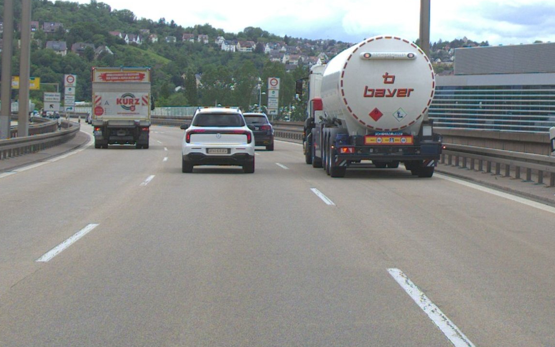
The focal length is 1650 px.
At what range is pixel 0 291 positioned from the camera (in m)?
14.2

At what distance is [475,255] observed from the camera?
1828 centimetres

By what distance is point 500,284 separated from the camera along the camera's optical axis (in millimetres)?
15208

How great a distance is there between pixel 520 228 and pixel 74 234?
6.17 m

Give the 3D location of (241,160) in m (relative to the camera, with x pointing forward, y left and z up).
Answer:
(41.20, 0.91, 0.33)

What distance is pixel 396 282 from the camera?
15295 millimetres

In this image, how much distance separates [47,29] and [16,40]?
47.0 inches

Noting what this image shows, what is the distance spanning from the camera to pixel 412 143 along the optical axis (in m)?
37.6

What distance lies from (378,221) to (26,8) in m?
37.4

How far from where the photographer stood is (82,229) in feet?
71.1

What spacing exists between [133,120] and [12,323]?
58946 mm

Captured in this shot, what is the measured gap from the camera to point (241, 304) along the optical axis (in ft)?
44.5

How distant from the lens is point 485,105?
3816 cm

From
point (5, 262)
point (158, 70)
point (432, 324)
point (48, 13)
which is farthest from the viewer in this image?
point (158, 70)

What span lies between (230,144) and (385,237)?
2030 cm

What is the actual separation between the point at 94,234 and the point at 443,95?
1853 centimetres

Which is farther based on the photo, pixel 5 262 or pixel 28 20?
pixel 28 20

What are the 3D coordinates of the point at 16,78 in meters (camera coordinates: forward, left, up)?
(59.28, 9.38, 3.40)

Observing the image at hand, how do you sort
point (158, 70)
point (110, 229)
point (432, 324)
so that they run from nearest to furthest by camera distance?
point (432, 324)
point (110, 229)
point (158, 70)

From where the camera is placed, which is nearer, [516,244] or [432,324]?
[432,324]

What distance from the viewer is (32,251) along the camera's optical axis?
18321mm

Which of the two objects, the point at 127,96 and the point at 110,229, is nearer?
the point at 110,229

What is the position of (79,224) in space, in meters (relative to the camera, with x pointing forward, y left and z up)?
(22.76, 2.73, -0.69)
